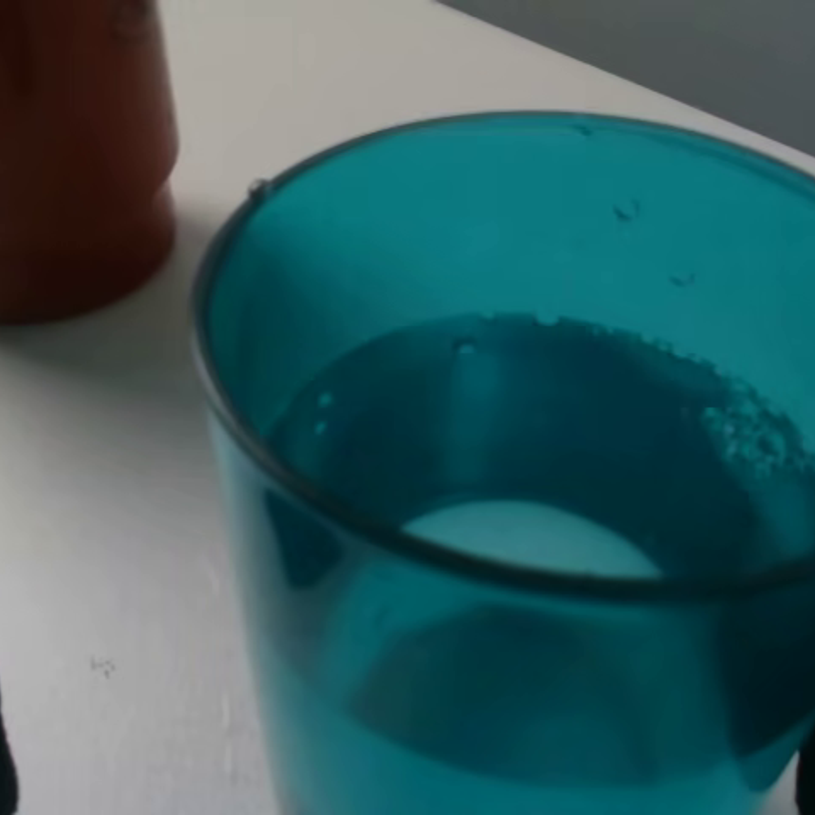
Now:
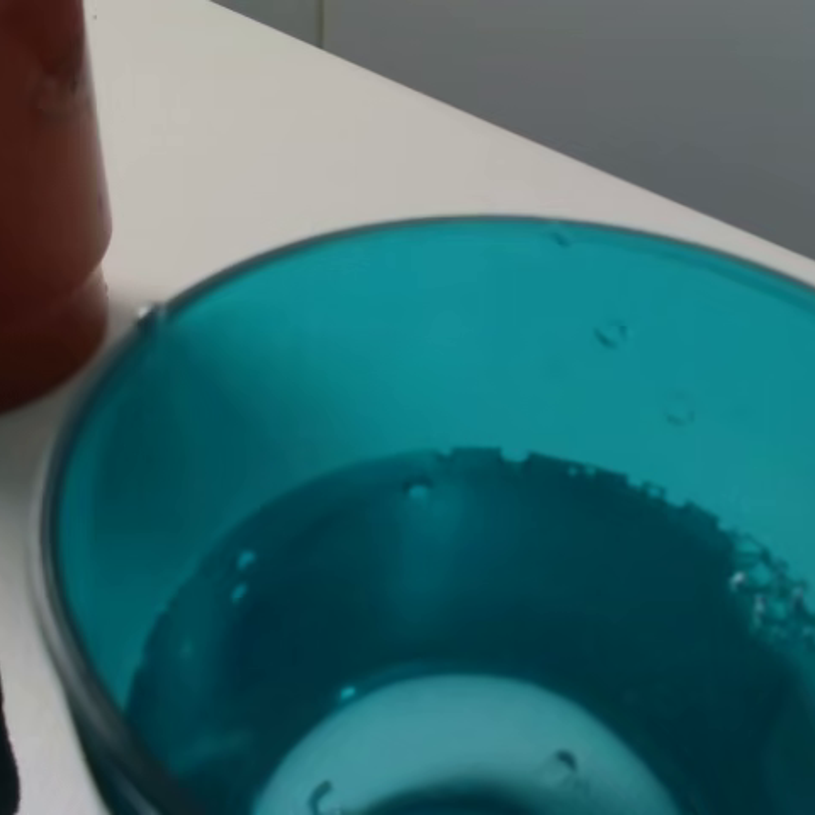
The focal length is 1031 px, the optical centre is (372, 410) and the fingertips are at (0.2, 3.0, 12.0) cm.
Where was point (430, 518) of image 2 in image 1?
[476, 372]
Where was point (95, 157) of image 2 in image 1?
[164, 76]
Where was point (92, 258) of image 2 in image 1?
[163, 172]
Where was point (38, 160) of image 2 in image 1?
[115, 80]
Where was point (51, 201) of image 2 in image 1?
[127, 118]
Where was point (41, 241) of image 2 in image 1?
[119, 156]
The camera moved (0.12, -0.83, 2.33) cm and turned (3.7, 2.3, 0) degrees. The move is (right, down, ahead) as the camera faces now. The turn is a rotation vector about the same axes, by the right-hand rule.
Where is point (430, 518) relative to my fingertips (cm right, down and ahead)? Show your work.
Same point in image 1: (476, 372)
Lens distortion: small
With the camera's turn undone = (476, 372) rotated by (-3.7, -2.3, 0) degrees = (434, 439)
Parallax in y = 439 - 518 = -79 px
Pixels from centre = 439 - 410 = 29 px
Depth = (focal length · move down - pixels from centre · move ahead) / parallax = (1031 · (-0.83) - 29 · 2.33) / (-79) = (-855.73 - 67.57) / (-79) = -923.3 / (-79) = 11.7 cm
Right of the camera = (x - centre x) · depth / focal length = (430 - 372) · 11.7 / 1031 = 0.7 cm
Down from the camera = (y - centre y) · depth / focal length = (518 - 410) · 11.7 / 1031 = 1.2 cm
Offset = (right, down, depth) - fingertips = (0.7, 1.2, 11.7) - (0.2, 3.0, 12.0) = (0.5, -1.8, -0.3) cm
Between the fingers? maybe
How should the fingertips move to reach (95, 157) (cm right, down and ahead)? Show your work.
Same point in image 1: (164, 76)
Lens distortion: small
With the camera's turn undone = (164, 76) rotated by (-3.7, -2.3, 0) degrees = (125, 146)
Parallax in x = 125 - 95 = 30 px
Pixels from centre = 125 - 372 = -247 px
Depth = (focal length · move right - pixels from centre · move ahead) / parallax = (1031 · 0.12 - (-247) · 2.33) / 30 = (123.72 - (-575.51)) / 30 = 699.23 / 30 = 23.3 cm
Right of the camera = (x - centre x) · depth / focal length = (95 - 372) · 23.3 / 1031 = -6.3 cm
Down from the camera = (y - centre y) · depth / focal length = (157 - 410) · 23.3 / 1031 = -5.7 cm
Offset = (right, down, depth) - fingertips = (-6.3, -5.7, 23.3) - (0.2, 3.0, 12.0) = (-6.5, -8.7, 11.3) cm
Between the fingers? no
